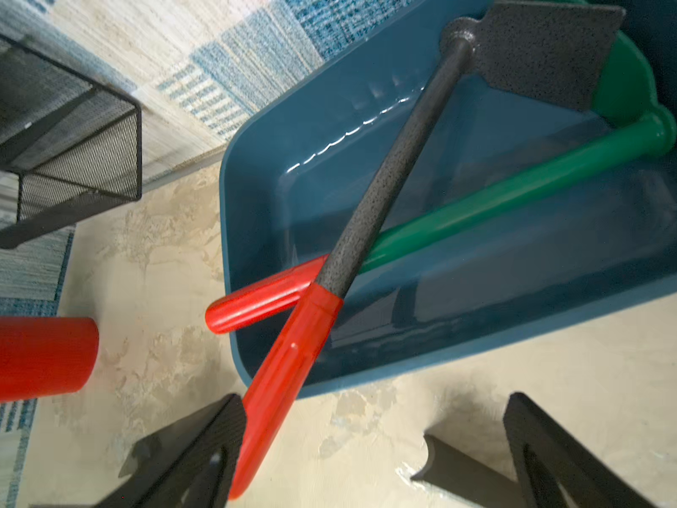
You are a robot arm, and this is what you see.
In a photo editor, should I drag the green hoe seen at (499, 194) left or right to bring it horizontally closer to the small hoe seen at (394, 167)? left
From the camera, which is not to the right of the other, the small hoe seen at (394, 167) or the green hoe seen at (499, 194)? the small hoe
